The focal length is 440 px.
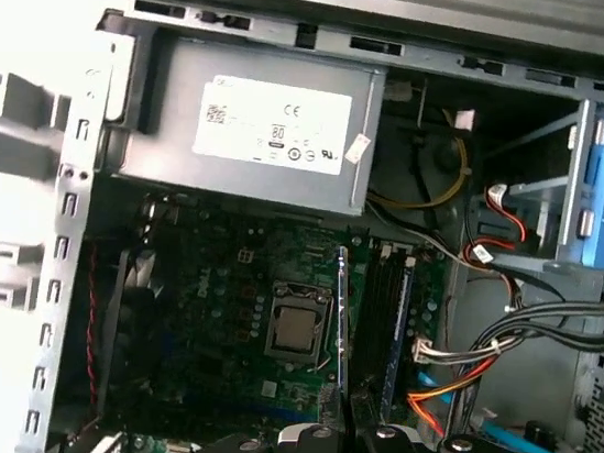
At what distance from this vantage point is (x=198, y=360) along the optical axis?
0.37 m

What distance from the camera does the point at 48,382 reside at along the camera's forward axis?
0.22 meters

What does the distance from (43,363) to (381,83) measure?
0.733ft

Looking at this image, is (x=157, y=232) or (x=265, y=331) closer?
(x=157, y=232)

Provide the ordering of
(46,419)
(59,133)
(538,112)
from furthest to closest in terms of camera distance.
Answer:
(59,133) → (538,112) → (46,419)

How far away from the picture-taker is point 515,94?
0.23 meters

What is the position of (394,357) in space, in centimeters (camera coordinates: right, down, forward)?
(7.4, 10.5, 34.4)

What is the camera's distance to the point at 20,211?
1.276ft

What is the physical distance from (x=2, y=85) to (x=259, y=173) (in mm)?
260

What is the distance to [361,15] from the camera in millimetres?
215

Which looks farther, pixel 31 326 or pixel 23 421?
pixel 31 326

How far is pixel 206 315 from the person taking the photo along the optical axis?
0.37 metres

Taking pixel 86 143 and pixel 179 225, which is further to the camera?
pixel 179 225

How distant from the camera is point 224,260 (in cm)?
37.3

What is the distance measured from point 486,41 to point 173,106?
0.16m

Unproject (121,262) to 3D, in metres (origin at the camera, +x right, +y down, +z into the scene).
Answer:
(-0.095, 0.019, 0.233)

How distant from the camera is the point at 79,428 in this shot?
249 millimetres

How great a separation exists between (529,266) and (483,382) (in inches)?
7.25

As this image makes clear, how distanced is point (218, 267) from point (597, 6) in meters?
0.31

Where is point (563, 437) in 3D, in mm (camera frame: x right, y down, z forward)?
(240, 193, 384)

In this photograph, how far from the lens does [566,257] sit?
0.22 meters

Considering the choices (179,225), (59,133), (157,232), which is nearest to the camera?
(157,232)

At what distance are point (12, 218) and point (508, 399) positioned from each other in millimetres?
473
